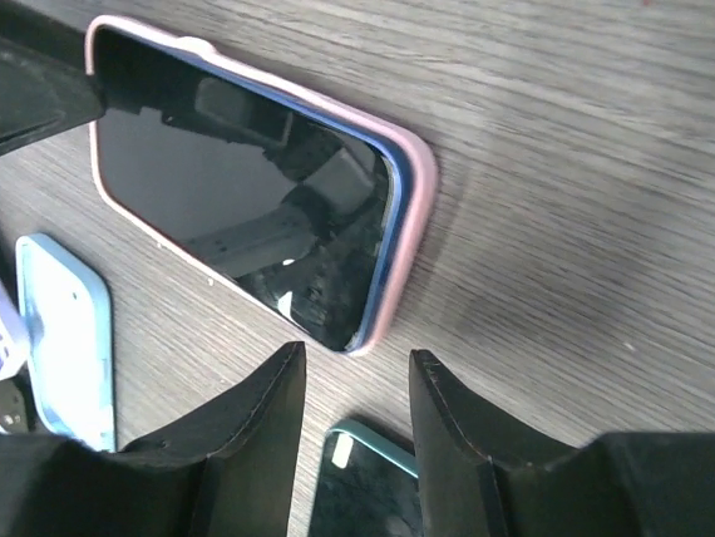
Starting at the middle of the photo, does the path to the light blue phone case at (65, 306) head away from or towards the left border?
towards

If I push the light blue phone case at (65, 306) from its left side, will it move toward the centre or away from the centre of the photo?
toward the centre

